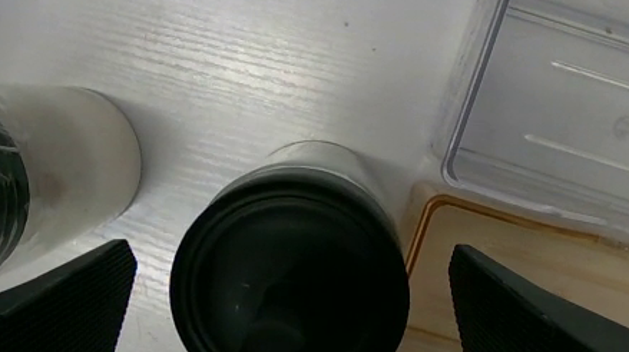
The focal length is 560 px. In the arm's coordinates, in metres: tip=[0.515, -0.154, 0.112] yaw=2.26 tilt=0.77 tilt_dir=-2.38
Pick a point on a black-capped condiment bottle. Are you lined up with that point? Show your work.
Black-capped condiment bottle: at (287, 294)
Going straight down, the gripper lands at: (287, 251)
Gap right in the image ~ 0.003 m
Gap up in the image ~ -0.004 m
Image right, in the arm's axes = (cos(yaw), sin(yaw)) = (cos(2.26), sin(2.26)) = (-0.636, 0.772)
Image up, in the arm's axes = (-sin(yaw), cos(yaw)) = (-0.772, -0.636)
Move = gap right * image right + gap up * image up = 0.003 * (-0.636, 0.772) + (-0.004) * (-0.772, -0.636) = (0.001, 0.005) m
New position = tip + move = (0.515, -0.154) + (0.001, 0.005) = (0.516, -0.149) m
Distance to move = sqrt(0.001**2 + 0.005**2) = 0.005 m
Lined up (within 0.02 m)? 0.005 < 0.02, so yes
